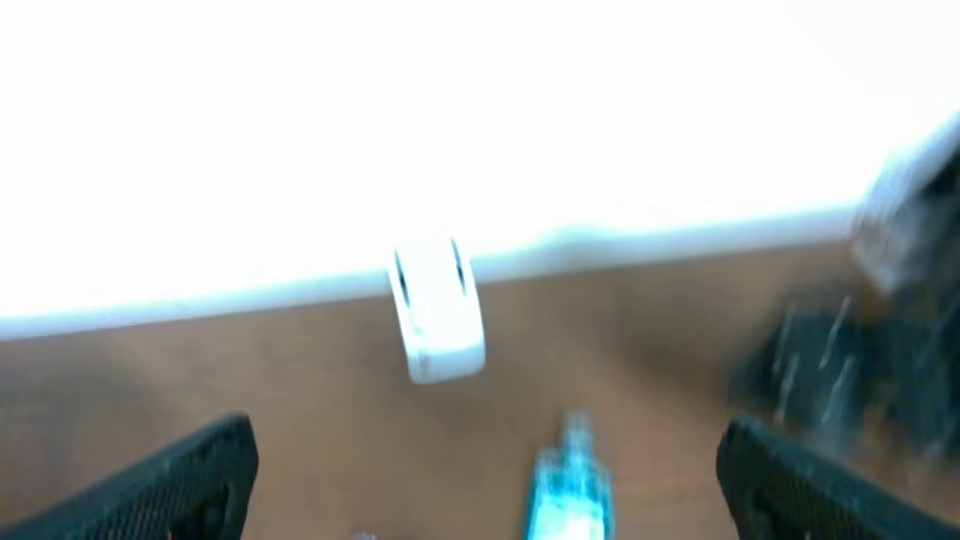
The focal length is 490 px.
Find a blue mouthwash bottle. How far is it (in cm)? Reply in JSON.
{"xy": [572, 492], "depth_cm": 45.4}
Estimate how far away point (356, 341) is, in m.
0.597
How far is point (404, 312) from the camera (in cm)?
54.2
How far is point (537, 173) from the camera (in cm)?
57.3
